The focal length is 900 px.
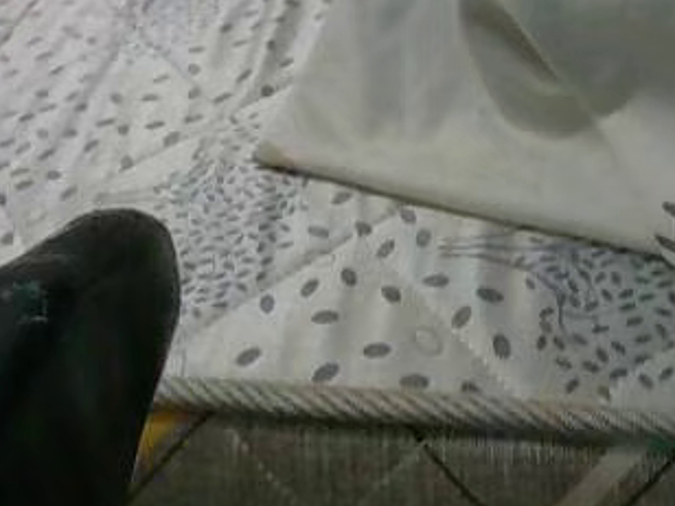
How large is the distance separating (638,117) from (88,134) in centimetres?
23.9

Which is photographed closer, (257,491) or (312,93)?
(257,491)

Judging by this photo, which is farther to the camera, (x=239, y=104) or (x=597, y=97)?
(x=239, y=104)

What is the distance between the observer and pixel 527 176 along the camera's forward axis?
31.7 cm

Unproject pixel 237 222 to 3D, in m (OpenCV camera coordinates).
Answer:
(-0.037, -0.012, 0.335)

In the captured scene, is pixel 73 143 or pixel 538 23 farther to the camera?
pixel 73 143

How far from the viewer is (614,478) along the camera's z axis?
248 millimetres

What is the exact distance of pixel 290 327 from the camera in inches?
11.60

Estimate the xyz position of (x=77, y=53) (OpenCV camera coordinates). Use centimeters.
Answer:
(-12.9, -10.0, 44.8)

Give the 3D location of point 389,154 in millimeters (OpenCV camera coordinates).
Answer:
(20, -38, 342)

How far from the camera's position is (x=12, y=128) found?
41.5 centimetres

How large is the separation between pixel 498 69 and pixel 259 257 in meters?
0.107

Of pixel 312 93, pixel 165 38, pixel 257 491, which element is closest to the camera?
pixel 257 491

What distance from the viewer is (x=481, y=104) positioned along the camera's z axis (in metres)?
0.327

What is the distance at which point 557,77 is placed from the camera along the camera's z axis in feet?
0.932

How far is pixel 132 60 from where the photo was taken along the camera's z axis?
43.2cm

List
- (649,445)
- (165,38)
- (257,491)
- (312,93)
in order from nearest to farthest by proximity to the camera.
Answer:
1. (649,445)
2. (257,491)
3. (312,93)
4. (165,38)

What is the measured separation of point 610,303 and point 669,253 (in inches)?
0.94

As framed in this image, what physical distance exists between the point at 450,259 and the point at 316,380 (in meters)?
0.062

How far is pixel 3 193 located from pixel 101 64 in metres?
0.090

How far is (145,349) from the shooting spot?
0.314 ft

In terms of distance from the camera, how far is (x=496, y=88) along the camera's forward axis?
0.316m

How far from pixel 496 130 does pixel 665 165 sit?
0.253ft
